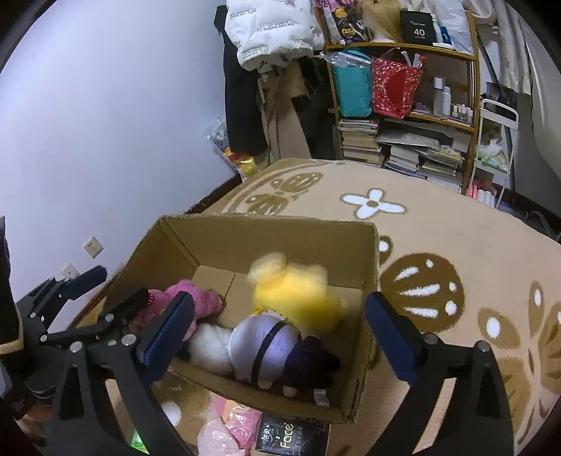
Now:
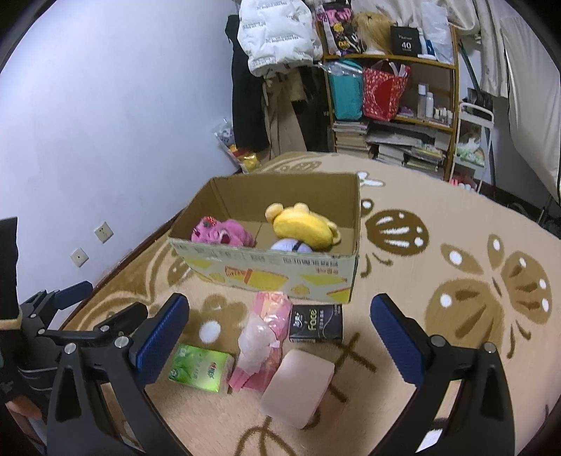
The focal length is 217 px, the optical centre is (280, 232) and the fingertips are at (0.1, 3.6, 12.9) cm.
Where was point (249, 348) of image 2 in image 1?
[207, 453]
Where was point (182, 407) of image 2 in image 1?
out of view
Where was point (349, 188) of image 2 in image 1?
[360, 243]
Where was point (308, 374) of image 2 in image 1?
out of view
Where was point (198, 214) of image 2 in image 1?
[143, 272]
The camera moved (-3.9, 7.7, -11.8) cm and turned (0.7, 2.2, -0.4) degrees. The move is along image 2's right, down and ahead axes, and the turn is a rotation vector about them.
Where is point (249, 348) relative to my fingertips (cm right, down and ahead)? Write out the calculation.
Same point in image 1: (207, 453)
Lens distortion: too large to triangulate
Depth by eye: about 22.6 cm
Right of the camera: about -3.5 cm
Down from the camera: about 13.6 cm
Offset = (right, down, depth) - fingertips = (-3.5, 13.6, 22.6) - (0.1, 3.6, 12.9) = (-3.6, 10.0, 9.7) cm
Between the fingers? no
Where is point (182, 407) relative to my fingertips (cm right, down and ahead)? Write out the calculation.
Same point in image 1: out of view, so can't triangulate
Depth by eye: about 18.9 cm
Right of the camera: about -12.5 cm
Down from the camera: about 22.4 cm
Offset = (right, down, depth) - fingertips = (-12.5, 22.4, 18.9) - (0.1, 3.6, 12.9) = (-12.6, 18.8, 6.0) cm
Between the fingers? no
